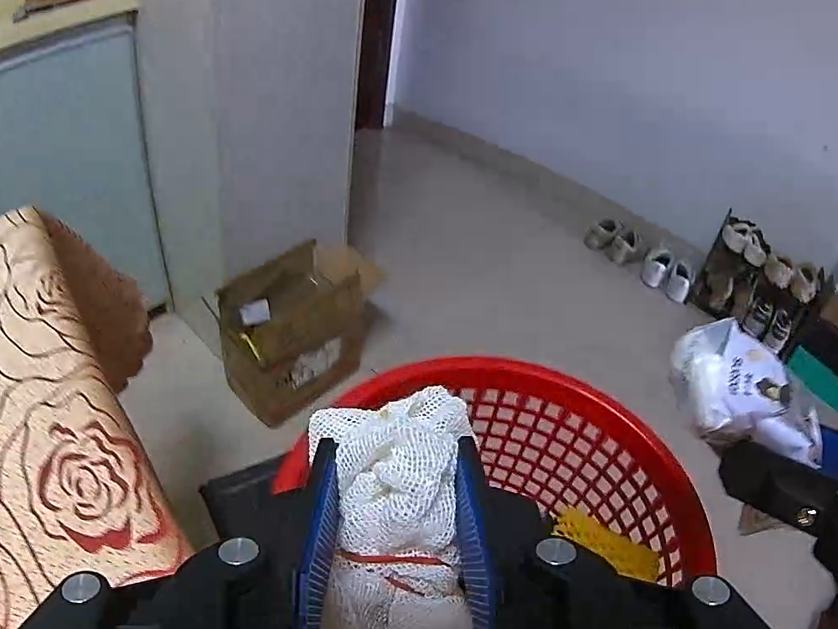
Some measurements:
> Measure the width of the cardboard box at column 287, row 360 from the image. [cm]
Probably around 37.4 cm.
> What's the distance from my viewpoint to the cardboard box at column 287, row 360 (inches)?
Somewhere near 37.4 in.
